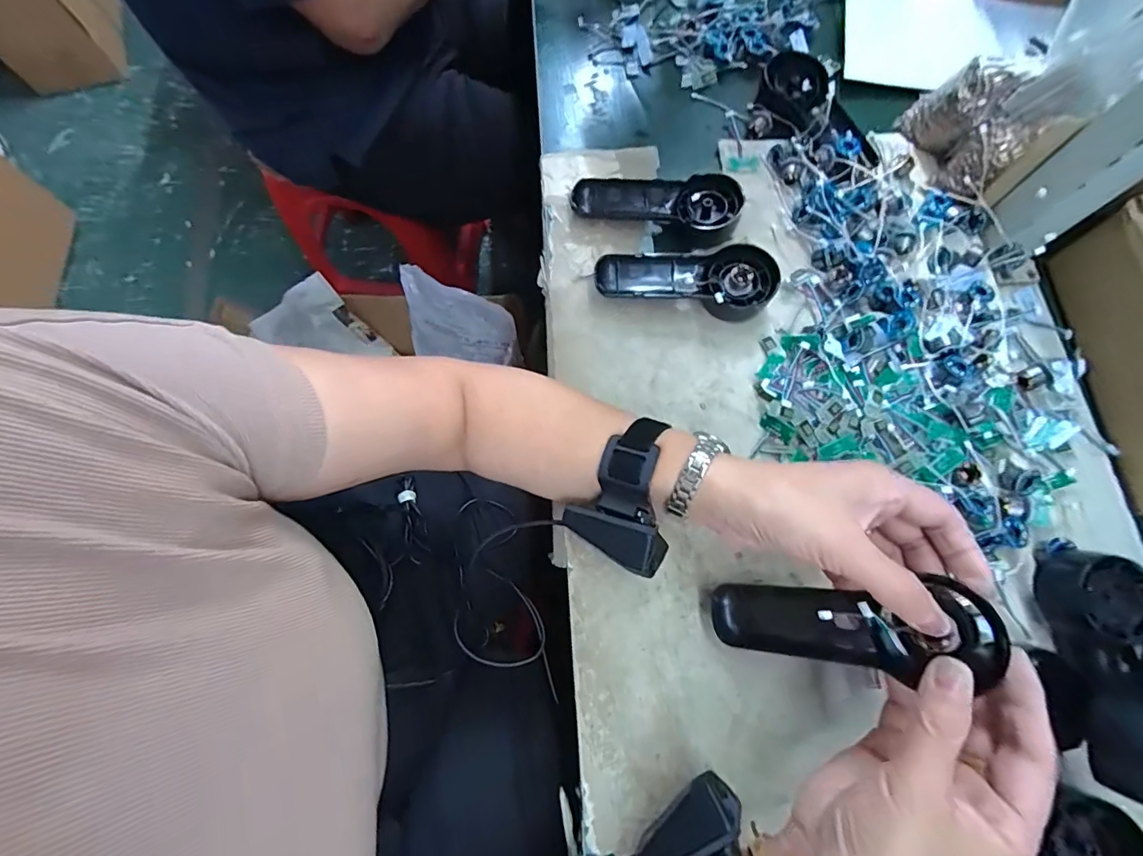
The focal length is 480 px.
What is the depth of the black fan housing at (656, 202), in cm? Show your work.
Opposite edges: (569, 202), (743, 202)
Real size ≈ 15.8 cm
Size in the image = 743 - 569 = 174 px
Distance from the camera = focal length · real size / size in the image = 480 · 15.8 / 174 = 43.6 cm
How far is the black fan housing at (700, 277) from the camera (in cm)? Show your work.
Opposite edges: (594, 282), (780, 282)
Real size ≈ 16.1 cm
Size in the image = 780 - 594 = 186 px
Distance from the camera = focal length · real size / size in the image = 480 · 16.1 / 186 = 41.5 cm
